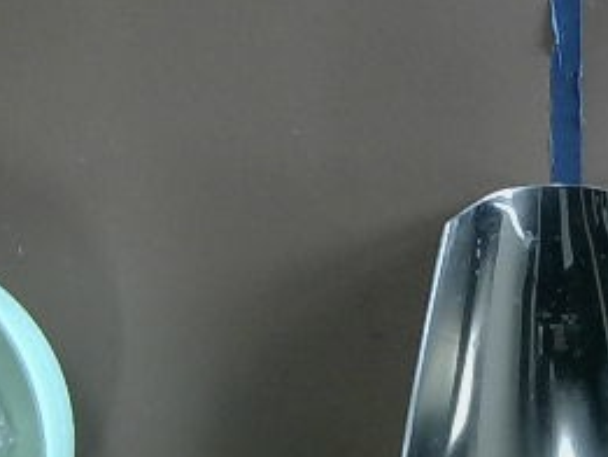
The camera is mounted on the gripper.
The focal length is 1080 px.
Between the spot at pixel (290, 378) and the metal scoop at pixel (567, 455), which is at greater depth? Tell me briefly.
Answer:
The spot at pixel (290, 378) is farther.
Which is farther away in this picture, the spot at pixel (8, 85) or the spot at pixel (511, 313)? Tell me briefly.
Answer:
Probably the spot at pixel (8, 85).
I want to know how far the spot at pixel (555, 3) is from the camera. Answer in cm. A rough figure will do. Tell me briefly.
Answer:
34 centimeters, roughly.
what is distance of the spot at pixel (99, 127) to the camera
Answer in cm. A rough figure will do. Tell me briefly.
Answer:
Looks like 38 centimeters.
